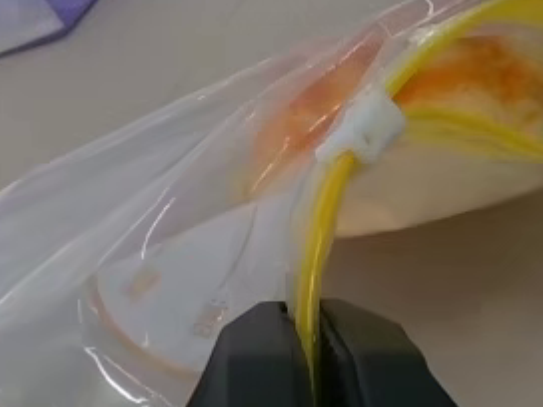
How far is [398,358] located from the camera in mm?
78

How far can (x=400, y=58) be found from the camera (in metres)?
0.111

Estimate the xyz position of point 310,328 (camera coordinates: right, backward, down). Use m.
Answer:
(0.004, -0.088, 0.014)

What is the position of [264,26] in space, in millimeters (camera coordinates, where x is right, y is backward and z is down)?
(-3, -342, -74)

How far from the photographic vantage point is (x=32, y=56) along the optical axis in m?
0.429

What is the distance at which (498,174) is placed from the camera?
0.554 ft

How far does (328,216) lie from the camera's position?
0.314 ft

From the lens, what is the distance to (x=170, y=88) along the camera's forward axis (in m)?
0.335

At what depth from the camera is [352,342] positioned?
0.081 m

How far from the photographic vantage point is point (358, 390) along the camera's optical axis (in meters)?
0.074

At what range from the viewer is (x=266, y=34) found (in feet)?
1.097
